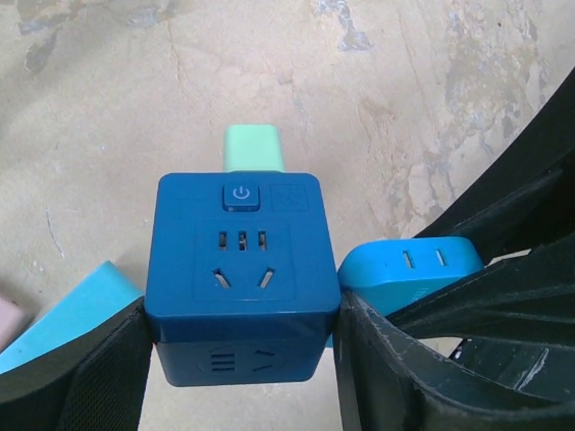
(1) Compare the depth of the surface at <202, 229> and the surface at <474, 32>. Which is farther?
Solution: The surface at <474, 32>
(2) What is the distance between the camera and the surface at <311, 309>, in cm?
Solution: 12.9cm
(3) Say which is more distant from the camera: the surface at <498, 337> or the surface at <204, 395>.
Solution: The surface at <204, 395>
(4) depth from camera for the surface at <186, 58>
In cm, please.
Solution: 32.7cm
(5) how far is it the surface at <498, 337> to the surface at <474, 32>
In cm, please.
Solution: 35.3cm
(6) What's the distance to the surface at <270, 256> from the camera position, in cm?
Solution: 14.0cm
